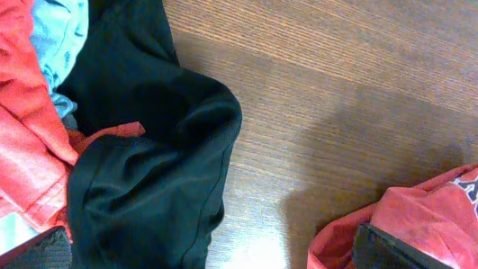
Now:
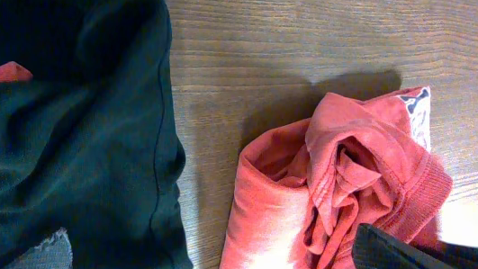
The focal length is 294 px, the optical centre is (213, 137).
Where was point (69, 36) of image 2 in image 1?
[175, 115]
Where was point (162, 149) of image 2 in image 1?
[208, 205]
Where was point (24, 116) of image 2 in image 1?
[138, 159]
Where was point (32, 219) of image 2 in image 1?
[111, 224]
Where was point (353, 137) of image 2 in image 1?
hidden
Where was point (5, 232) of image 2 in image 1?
[94, 227]
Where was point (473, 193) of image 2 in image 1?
out of view
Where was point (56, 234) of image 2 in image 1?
on the gripper
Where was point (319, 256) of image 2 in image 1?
out of view
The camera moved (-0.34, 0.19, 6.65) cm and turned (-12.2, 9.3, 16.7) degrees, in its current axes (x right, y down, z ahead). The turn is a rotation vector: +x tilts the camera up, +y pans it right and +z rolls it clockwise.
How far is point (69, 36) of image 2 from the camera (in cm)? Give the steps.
In image 1: (175, 115)
Lens distortion: small
Corrected for the turn = (175, 115) rotated by (12.2, -9.3, -16.7) degrees = (109, 69)
Disparity in x = 109 - 69 = 40 px
Pixels from centre = 109 - 213 = -104 px
Depth = (focal length × move right - pixels from centre × move ahead) / disparity = (294 × (-0.34) - (-104) × 6.65) / 40 = (-99.96 - (-691.6)) / 40 = 591.64 / 40 = 14.8 cm
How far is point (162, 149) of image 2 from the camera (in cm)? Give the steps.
In image 1: (208, 205)
Lens distortion: small
Corrected for the turn = (208, 205) rotated by (12.2, -9.3, -16.7) degrees = (172, 148)
Disparity in x = 172 - 162 = 10 px
Pixels from centre = 172 - 213 = -41 px
Depth = (focal length × move right - pixels from centre × move ahead) / disparity = (294 × (-0.34) - (-41) × 6.65) / 10 = (-99.96 - (-272.65)) / 10 = 172.69 / 10 = 17.3 cm
